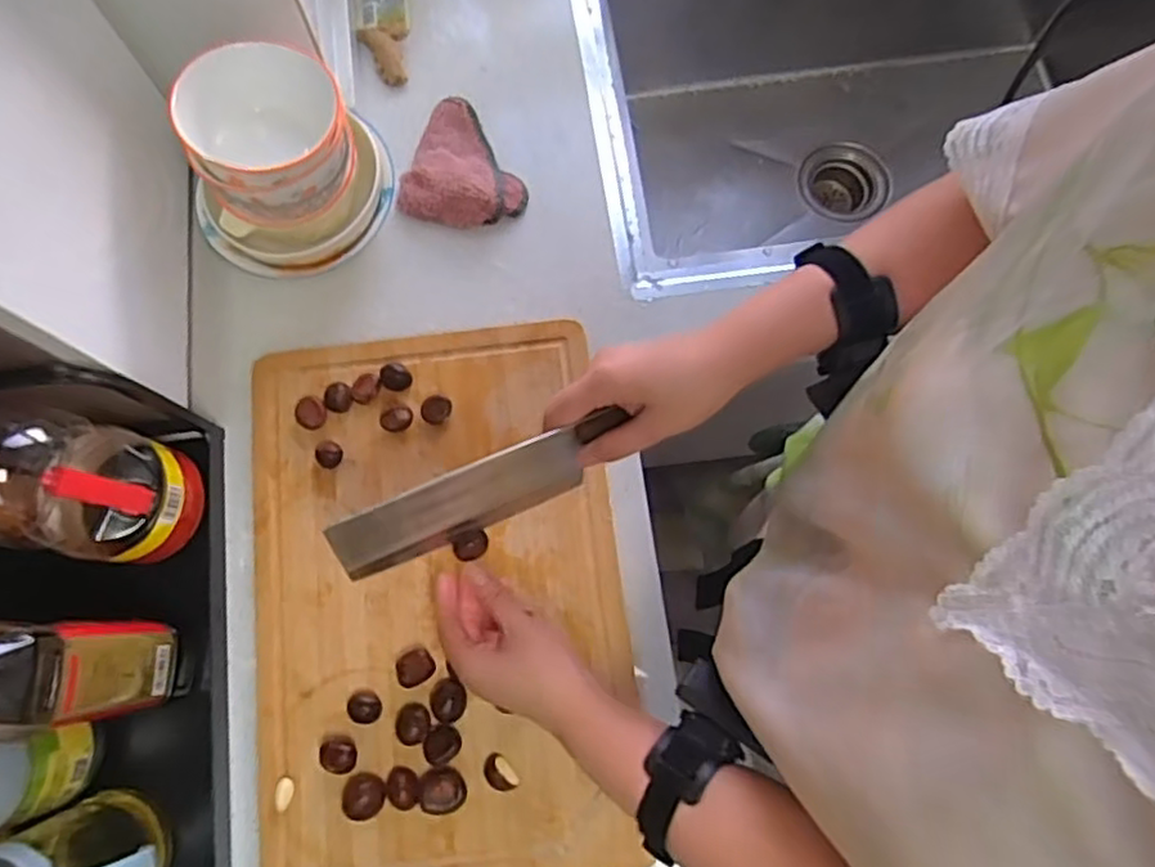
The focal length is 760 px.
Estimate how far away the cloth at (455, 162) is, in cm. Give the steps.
Edges: (461, 97), (461, 229)
Actual span ≈ 12.9 cm
Span in the image = 229 - 97 = 132 px
Depth = focal length * actual span / span in the image = 760 * 12.9 / 132 = 74.3 cm
